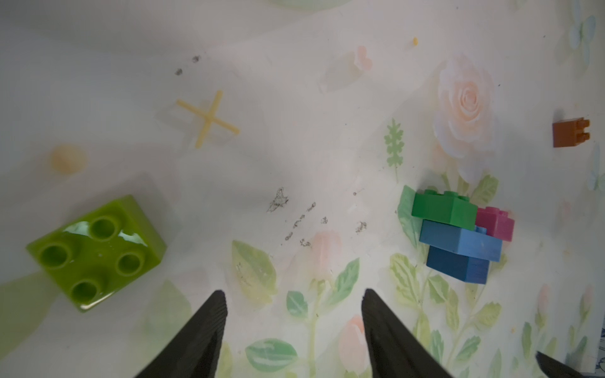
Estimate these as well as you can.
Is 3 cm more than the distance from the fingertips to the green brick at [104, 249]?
No.
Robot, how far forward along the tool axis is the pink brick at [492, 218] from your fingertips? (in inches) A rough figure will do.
4 in.
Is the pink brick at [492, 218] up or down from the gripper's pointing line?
Down.
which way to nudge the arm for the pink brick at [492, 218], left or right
Right.
